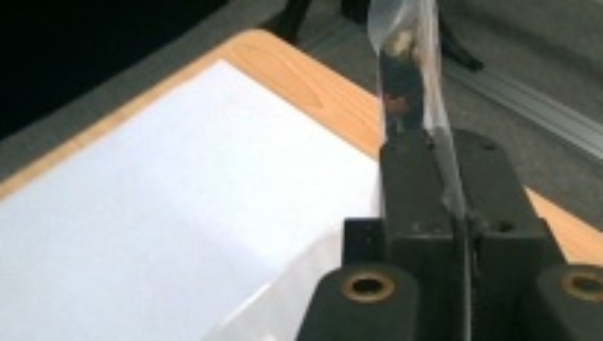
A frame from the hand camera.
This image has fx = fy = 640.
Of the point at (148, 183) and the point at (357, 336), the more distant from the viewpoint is the point at (148, 183).
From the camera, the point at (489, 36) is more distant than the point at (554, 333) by one hundred forty-nine centimetres.
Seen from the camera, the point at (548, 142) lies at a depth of one hundred thirty centimetres.
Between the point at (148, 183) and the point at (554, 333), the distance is forty-eight centimetres.
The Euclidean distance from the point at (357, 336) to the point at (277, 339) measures twenty-nine centimetres.
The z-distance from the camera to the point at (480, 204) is eight centimetres.
